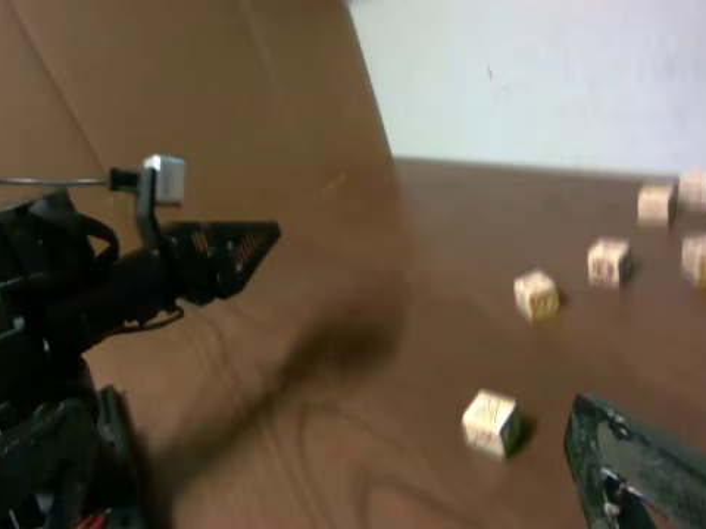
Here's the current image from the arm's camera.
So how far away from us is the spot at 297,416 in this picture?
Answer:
469 mm
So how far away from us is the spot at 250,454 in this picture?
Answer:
442 mm
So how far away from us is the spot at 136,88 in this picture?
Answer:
845 mm
